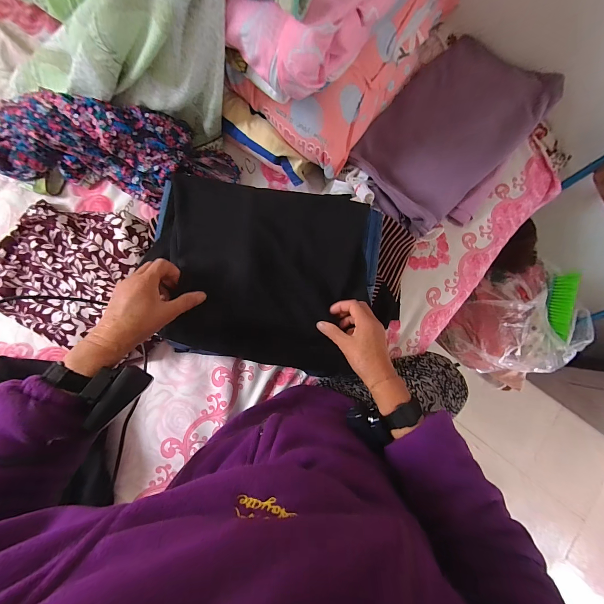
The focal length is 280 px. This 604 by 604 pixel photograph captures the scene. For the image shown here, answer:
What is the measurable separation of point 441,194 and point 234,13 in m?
0.464

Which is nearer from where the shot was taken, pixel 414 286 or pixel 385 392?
pixel 385 392

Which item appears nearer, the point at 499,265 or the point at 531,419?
the point at 499,265

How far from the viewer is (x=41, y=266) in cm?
46.2

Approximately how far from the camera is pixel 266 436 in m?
0.330

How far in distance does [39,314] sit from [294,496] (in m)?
0.521

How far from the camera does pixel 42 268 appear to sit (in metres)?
0.461

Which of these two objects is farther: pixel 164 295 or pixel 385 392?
pixel 164 295

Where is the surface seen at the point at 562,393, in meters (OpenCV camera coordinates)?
(1.301, 0.458, 1.397)

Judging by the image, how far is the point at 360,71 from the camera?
0.493m

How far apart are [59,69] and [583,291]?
1324 mm

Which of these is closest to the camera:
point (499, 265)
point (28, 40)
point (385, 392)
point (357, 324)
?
point (385, 392)

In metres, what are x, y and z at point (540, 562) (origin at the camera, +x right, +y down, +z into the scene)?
(0.243, 0.266, 0.285)

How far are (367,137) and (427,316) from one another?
40.3cm

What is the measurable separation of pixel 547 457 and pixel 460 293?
1346 mm

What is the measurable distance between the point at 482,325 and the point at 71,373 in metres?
0.900

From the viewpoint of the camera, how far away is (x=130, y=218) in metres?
0.479

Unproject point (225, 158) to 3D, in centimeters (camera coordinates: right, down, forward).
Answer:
(-14.8, -27.7, 54.0)

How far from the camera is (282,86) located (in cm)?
36.9

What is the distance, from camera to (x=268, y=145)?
1.646ft

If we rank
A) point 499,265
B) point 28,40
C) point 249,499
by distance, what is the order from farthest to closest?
point 499,265 > point 28,40 > point 249,499

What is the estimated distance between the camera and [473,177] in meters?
0.565

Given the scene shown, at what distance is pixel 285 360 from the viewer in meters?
0.455
